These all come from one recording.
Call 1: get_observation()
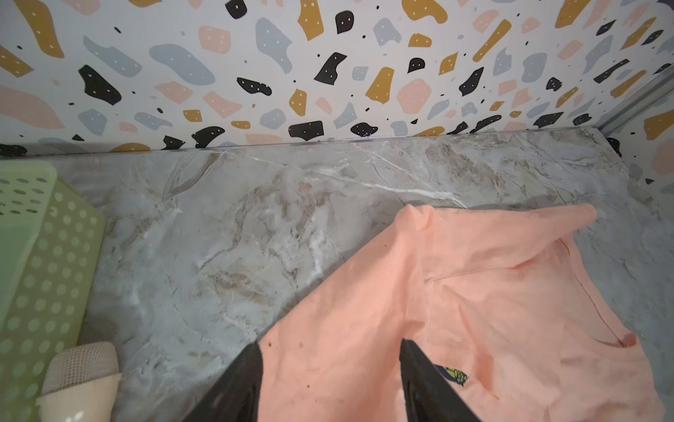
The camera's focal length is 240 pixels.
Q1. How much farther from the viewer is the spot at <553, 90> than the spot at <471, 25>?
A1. 12.2cm.

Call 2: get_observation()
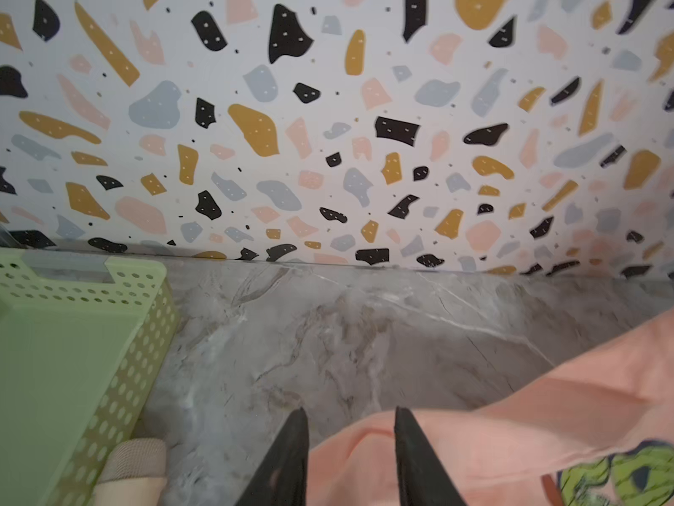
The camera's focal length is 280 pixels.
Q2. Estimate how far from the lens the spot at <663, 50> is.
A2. Somewhere near 27.5cm.

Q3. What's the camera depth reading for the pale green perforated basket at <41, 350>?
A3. Roughly 32.8cm.

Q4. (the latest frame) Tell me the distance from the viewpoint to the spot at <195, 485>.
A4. 26.0cm, roughly.

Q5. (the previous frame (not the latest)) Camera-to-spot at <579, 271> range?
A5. It's roughly 34.7cm from the lens.

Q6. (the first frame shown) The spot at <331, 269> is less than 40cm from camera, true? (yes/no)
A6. yes

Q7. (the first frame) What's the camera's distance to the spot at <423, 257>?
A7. About 32.1cm.

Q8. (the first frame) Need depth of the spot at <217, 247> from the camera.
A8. The camera is 28.9cm from the spot at <217, 247>.

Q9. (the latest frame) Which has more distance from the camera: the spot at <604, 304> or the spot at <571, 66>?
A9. The farther one is the spot at <604, 304>.

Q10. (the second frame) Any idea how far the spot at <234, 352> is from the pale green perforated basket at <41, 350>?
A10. Around 20.4cm.

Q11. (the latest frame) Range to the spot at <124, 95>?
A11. Somewhere near 30.2cm.

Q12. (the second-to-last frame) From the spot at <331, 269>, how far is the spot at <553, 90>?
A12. Around 49.3cm.

